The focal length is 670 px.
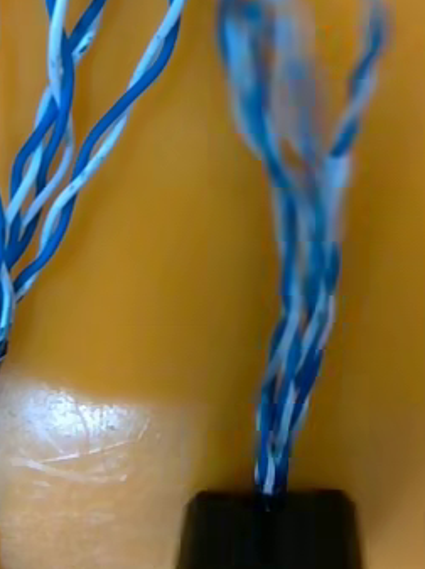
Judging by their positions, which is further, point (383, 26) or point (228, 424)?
point (228, 424)

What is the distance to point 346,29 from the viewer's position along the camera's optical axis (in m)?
0.07

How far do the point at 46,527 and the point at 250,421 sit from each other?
0.120ft

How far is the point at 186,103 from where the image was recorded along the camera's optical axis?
0.07 meters

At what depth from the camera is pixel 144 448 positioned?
0.10m

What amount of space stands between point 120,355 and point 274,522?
0.03m

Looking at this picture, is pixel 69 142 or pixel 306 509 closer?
pixel 69 142

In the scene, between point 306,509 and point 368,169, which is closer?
point 368,169

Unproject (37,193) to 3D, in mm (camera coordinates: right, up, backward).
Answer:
(-20, 11, -78)

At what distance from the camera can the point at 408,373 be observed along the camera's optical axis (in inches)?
3.50

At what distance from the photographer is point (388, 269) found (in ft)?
0.27

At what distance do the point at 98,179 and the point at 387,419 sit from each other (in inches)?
1.98

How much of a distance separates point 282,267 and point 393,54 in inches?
1.12

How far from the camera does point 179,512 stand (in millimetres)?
104

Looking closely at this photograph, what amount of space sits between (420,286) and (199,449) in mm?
39

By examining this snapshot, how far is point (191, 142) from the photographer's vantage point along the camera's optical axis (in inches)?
2.96

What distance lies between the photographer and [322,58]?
2.72 inches

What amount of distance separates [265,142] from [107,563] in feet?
0.23

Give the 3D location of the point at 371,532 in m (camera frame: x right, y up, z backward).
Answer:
(0.024, -0.037, -0.104)

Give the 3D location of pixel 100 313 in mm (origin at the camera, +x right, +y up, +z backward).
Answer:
(-14, -3, -87)

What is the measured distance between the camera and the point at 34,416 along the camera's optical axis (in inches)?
3.80
